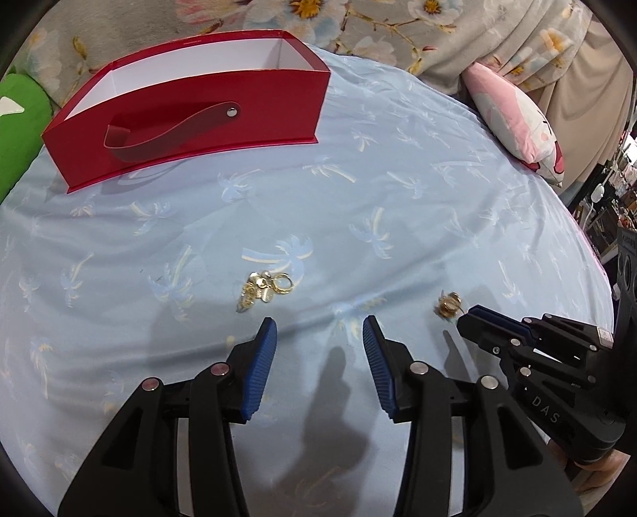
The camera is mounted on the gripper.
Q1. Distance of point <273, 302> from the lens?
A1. Roughly 155 mm from the viewpoint.

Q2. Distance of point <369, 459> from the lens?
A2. Roughly 107 mm from the viewpoint.

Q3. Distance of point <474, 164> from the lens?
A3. Roughly 338 mm from the viewpoint.

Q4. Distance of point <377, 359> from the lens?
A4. Roughly 92 mm from the viewpoint.

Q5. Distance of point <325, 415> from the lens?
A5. Roughly 121 mm from the viewpoint.

